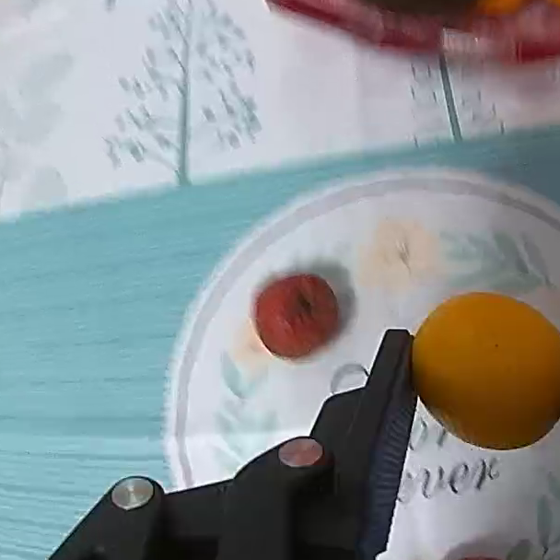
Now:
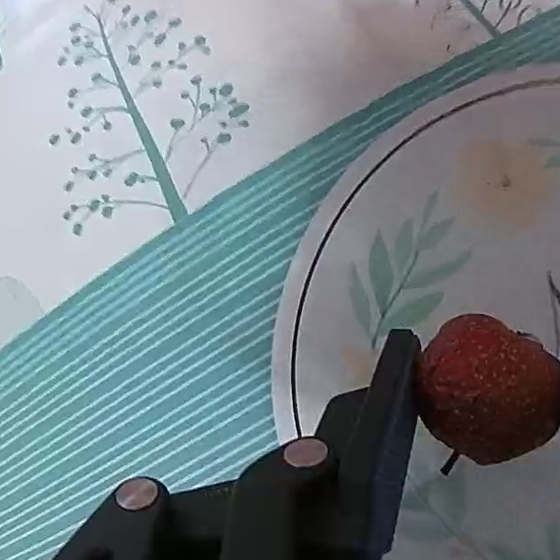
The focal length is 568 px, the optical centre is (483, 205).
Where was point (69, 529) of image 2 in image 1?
[16, 355]
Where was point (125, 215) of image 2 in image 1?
[148, 165]
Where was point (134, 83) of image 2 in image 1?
[193, 68]
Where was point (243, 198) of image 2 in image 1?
[226, 188]
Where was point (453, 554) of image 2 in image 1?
hidden
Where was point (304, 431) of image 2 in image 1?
[192, 363]
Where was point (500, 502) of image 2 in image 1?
hidden
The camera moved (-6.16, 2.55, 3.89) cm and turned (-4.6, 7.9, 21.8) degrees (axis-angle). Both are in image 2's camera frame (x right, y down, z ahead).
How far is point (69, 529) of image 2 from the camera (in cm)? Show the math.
Same point in image 1: (16, 355)
Lens distortion: too large to triangulate
Estimated depth ≈ 13.2 cm
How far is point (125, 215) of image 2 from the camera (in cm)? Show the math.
Same point in image 1: (148, 165)
Lens distortion: too large to triangulate
Estimated depth ≈ 17.0 cm
